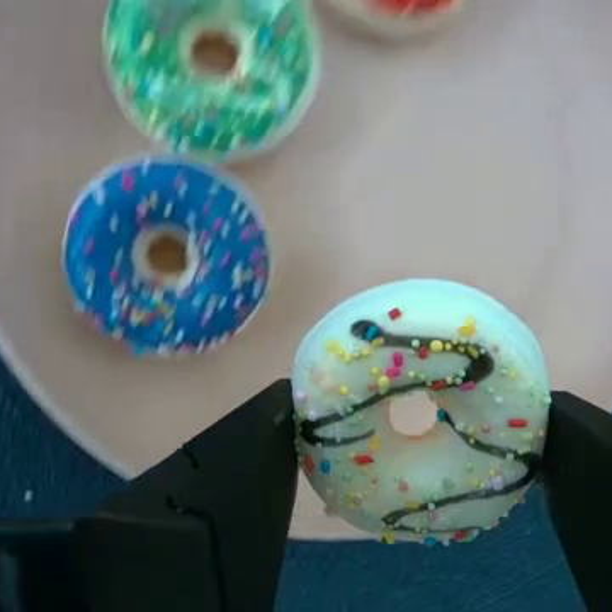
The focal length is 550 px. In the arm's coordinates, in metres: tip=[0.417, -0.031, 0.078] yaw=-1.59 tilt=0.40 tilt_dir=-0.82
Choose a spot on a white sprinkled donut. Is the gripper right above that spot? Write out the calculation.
White sprinkled donut: pixel (419, 337)
Going straight down, the gripper lands at: (422, 408)
Gap right in the image ≈ -0.009 m
Gap up in the image ≈ 0.018 m
Image right, in the arm's axes = (cos(yaw), sin(yaw)) = (cos(-1.59), sin(-1.59)) = (-0.019, -1.000)
Image up, in the arm's axes = (-sin(yaw), cos(yaw)) = (1.000, -0.019)
Move = gap right × image right + gap up × image up = -0.009 × (-0.019, -1.000) + 0.018 × (1.000, -0.019) = (0.018, 0.009) m
Goal = tip + move = (0.417, -0.031) + (0.018, 0.009) = (0.435, -0.022) m
Length of the move = √(0.018² + 0.009²) = 0.02012 m
Lined up (within 0.02 m)? 0.02012 ≥ 0.02, so no
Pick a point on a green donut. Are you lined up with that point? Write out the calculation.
Green donut: pixel (218, 111)
Going straight down, the gripper lands at: (422, 408)
Gap right in the image ≈ -0.037 m
Gap up in the image ≈ 0.063 m
Image right, in the arm's axes = (cos(yaw), sin(yaw)) = (cos(-1.59), sin(-1.59)) = (-0.019, -1.000)
Image up, in the arm's axes = (-sin(yaw), cos(yaw)) = (1.000, -0.019)
Move = gap right × image right + gap up × image up = -0.037 × (-0.019, -1.000) + 0.063 × (1.000, -0.019) = (0.064, 0.036) m
Goal = tip + move = (0.417, -0.031) + (0.064, 0.036) = (0.481, 0.005) m
Length of the move = √(0.064² + 0.036²) = 0.073 m
Lined up (within 0.02 m)? 0.073 ≥ 0.02, so no
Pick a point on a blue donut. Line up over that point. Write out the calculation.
Blue donut: pixel (172, 300)
Going straight down, the gripper lands at: (422, 408)
Gap right in the image ≈ -0.048 m
Gap up in the image ≈ 0.021 m
Image right, in the arm's axes = (cos(yaw), sin(yaw)) = (cos(-1.59), sin(-1.59)) = (-0.019, -1.000)
Image up, in the arm's axes = (-sin(yaw), cos(yaw)) = (1.000, -0.019)
Move = gap right × image right + gap up × image up = -0.048 × (-0.019, -1.000) + 0.021 × (1.000, -0.019) = (0.022, 0.048) m
Goal = tip + move = (0.417, -0.031) + (0.022, 0.048) = (0.439, 0.017) m
Length of the move = √(0.022² + 0.048²) = 0.053 m
Lined up to begin with (within 0.02 m)? 0.053 ≥ 0.02, so no
